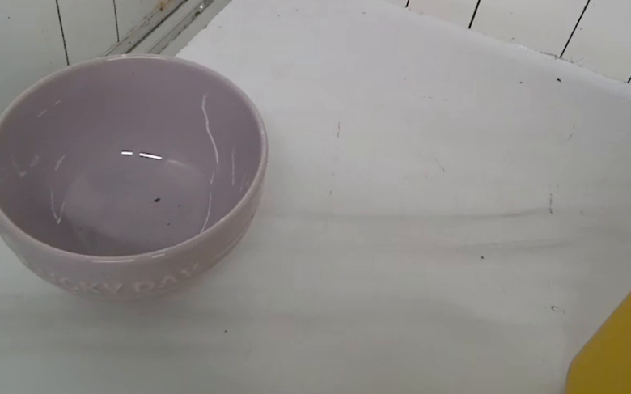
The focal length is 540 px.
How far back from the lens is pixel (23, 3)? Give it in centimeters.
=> 32.8
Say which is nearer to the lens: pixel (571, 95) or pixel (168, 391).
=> pixel (168, 391)
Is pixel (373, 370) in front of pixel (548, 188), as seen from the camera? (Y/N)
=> Y
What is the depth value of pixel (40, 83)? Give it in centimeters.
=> 23.6
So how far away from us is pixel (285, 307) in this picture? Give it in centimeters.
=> 25.8
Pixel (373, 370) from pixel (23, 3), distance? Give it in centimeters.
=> 29.2
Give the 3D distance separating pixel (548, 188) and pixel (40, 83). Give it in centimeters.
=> 28.4
